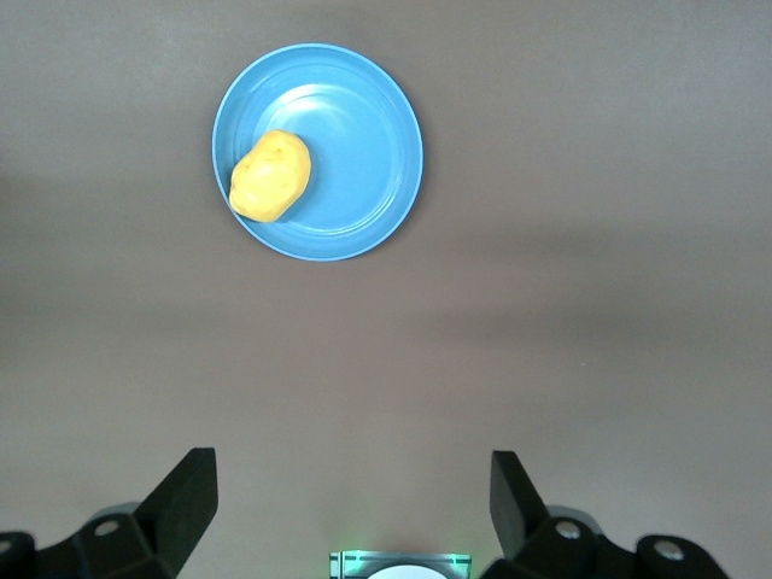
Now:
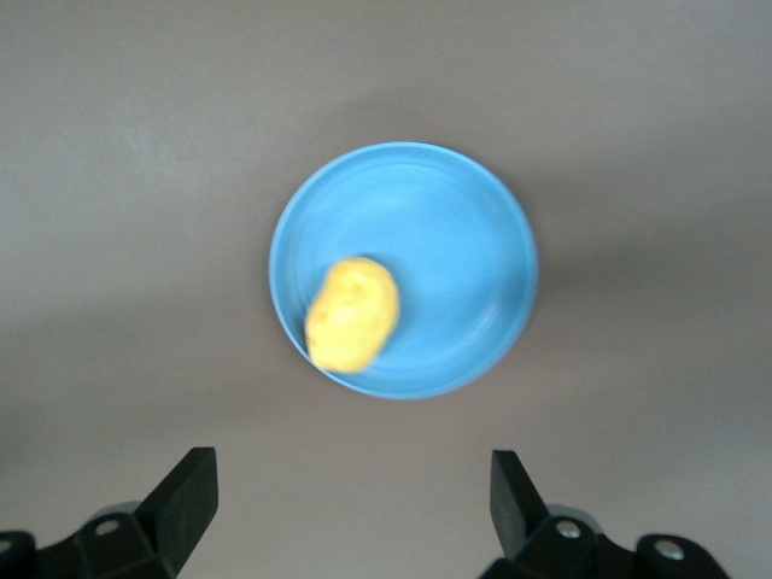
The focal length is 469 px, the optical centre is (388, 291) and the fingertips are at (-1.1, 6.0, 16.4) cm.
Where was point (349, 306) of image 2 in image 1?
[269, 163]
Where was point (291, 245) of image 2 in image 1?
[237, 108]
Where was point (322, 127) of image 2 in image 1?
[287, 18]
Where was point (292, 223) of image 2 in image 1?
[243, 90]
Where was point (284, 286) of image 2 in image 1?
[223, 139]
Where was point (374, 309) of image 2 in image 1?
[288, 172]
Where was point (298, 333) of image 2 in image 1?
[226, 182]
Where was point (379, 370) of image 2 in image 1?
[284, 231]
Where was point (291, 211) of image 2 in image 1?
[243, 78]
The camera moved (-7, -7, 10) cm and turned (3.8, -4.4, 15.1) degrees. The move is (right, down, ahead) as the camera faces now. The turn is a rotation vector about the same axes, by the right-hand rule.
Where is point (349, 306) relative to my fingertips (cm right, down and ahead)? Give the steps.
Match in image 1: (269, 163)
Lens distortion: small
With the camera's turn undone = (269, 163) rotated by (-3.8, 4.4, -15.1) degrees = (283, 227)
Disparity in y = 227 - 306 = -79 px
Pixels from centre = 227 - 291 = -64 px
Depth = (focal length * move down - pixels from centre * move ahead) / disparity = (469 * (-7) - (-64) * 10) / (-79) = (-3283 - (-640)) / (-79) = -2643 / (-79) = 33.5 cm
Right of the camera = (x - centre x) * depth / focal length = (349 - 388) * 33.5 / 469 = -2.8 cm
Down from the camera = (y - centre y) * depth / focal length = (306 - 291) * 33.5 / 469 = 1.1 cm
From the fingertips = (right, down, depth) - fingertips = (-2.8, 1.1, 33.5) - (-1.1, 6.0, 16.4) = (-1.7, -4.9, 17.1) cm
If I closed now, would that point be between the fingertips? no
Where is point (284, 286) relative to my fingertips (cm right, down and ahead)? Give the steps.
Match in image 1: (223, 139)
Lens distortion: small
With the camera's turn undone = (223, 139) rotated by (-3.8, 4.4, -15.1) degrees = (236, 217)
Disparity in y = 217 - 286 = -69 px
Pixels from centre = 217 - 291 = -74 px
Depth = (focal length * move down - pixels from centre * move ahead) / disparity = (469 * (-7) - (-74) * 10) / (-69) = (-3283 - (-740)) / (-69) = -2543 / (-69) = 36.9 cm
Right of the camera = (x - centre x) * depth / focal length = (284 - 388) * 36.9 / 469 = -8.2 cm
Down from the camera = (y - centre y) * depth / focal length = (286 - 291) * 36.9 / 469 = -0.4 cm
From the fingertips = (right, down, depth) - fingertips = (-8.2, -0.4, 36.9) - (-1.1, 6.0, 16.4) = (-7.1, -6.4, 20.5) cm
If I closed now, would that point be between the fingertips? no
